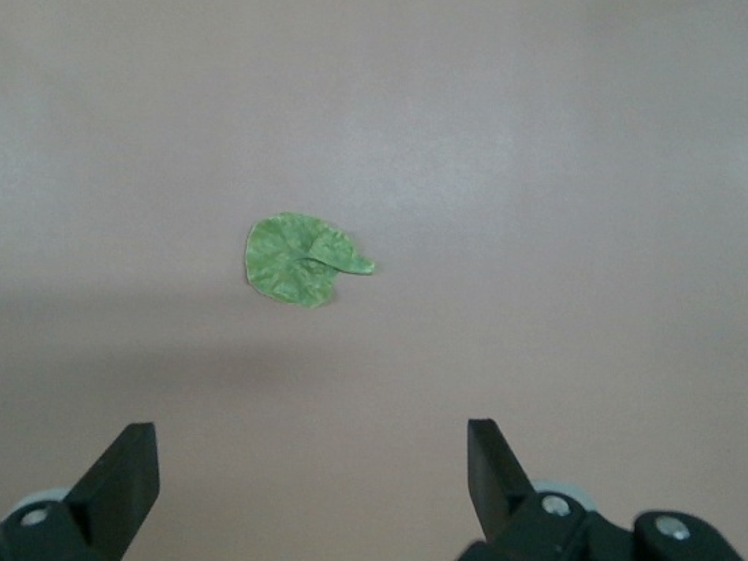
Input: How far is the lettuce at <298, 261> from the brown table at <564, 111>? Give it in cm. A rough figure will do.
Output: Best guess: 36 cm.
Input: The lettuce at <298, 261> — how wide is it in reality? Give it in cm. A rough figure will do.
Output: I'd say 14 cm.
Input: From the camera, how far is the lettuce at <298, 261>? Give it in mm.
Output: About 605 mm from the camera.
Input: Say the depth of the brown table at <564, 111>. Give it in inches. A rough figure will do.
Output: The brown table at <564, 111> sits about 24 in away.
